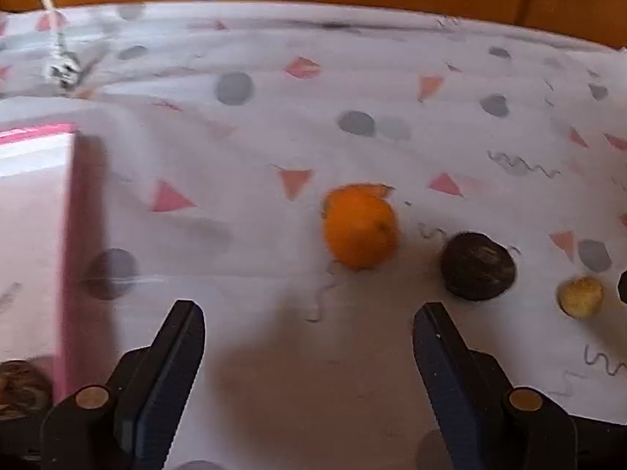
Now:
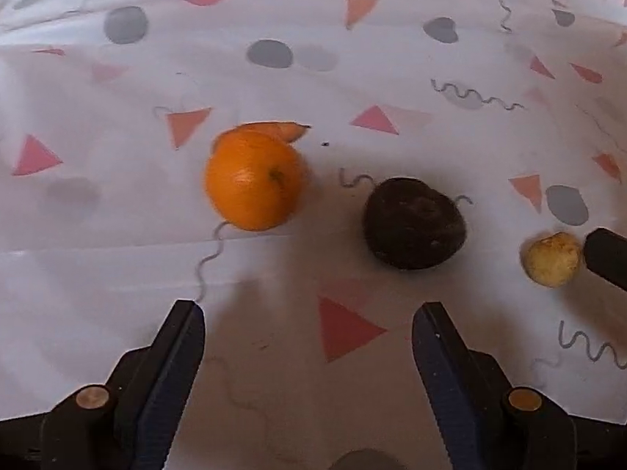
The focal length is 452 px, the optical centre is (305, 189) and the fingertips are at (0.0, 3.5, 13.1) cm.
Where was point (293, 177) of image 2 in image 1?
[392, 229]
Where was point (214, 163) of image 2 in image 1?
[329, 214]
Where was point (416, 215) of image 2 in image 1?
[481, 261]
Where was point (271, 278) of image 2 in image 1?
[374, 306]
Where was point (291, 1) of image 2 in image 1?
[374, 78]
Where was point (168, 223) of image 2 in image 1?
[291, 260]
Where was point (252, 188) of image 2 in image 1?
[366, 235]
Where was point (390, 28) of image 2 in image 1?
[454, 104]
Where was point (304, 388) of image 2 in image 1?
[399, 393]
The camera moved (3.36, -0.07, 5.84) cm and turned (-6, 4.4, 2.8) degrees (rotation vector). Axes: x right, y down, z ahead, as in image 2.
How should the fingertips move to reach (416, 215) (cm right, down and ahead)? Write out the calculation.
Match in image 1: (481, 261)
Lens distortion: too large to triangulate
Depth ≈ 18.1 cm
Right of the camera = (x - centre x) · depth / focal length = (416 - 305) · 18.1 / 452 = 4.4 cm
Down from the camera = (y - centre y) · depth / focal length = (215 - 189) · 18.1 / 452 = 1.0 cm
Offset = (right, down, depth) - fingertips = (4.4, 1.0, 18.1) - (0.0, 3.5, 13.1) = (4.4, -2.5, 5.0) cm
Between the fingers? no
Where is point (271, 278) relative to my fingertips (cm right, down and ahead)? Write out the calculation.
Match in image 1: (374, 306)
Lens distortion: small
Corrected for the turn = (374, 306) rotated by (6, -4.4, -2.8) degrees = (342, 253)
Disparity in x = 342 - 271 = 71 px
Pixels from centre = 342 - 305 = 37 px
Depth = (focal length · move right - pixels from centre · move ahead) / disparity = (452 · 3.36 - 37 · 5.84) / 71 = (1518.72 - 216.08) / 71 = 1302.64 / 71 = 18.3 cm
Right of the camera = (x - centre x) · depth / focal length = (271 - 305) · 18.3 / 452 = -1.4 cm
Down from the camera = (y - centre y) · depth / focal length = (278 - 189) · 18.3 / 452 = 3.6 cm
Offset = (right, down, depth) - fingertips = (-1.4, 3.6, 18.3) - (0.0, 3.5, 13.1) = (-1.4, 0.1, 5.2) cm
Between the fingers? no
